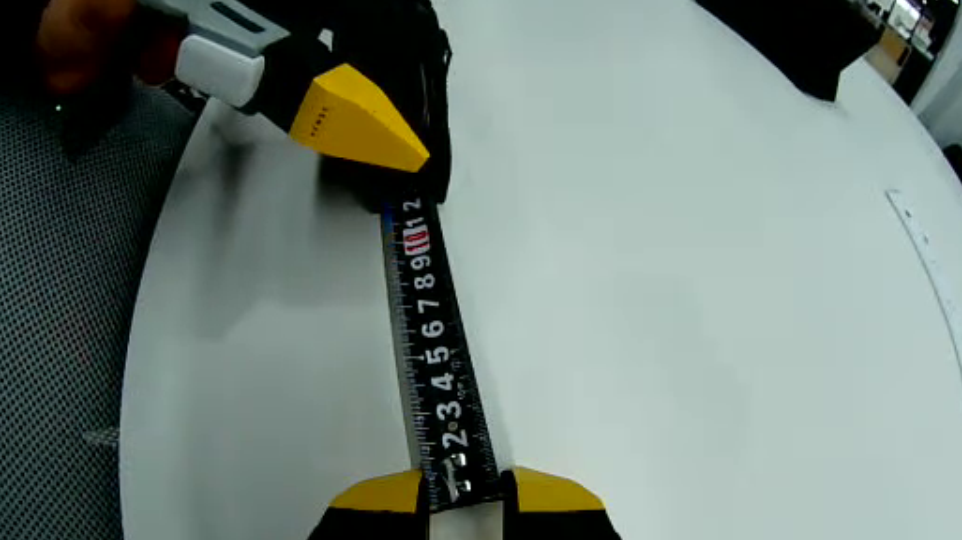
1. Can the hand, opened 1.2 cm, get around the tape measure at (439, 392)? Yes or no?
No.
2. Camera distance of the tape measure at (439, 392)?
11.7 cm.
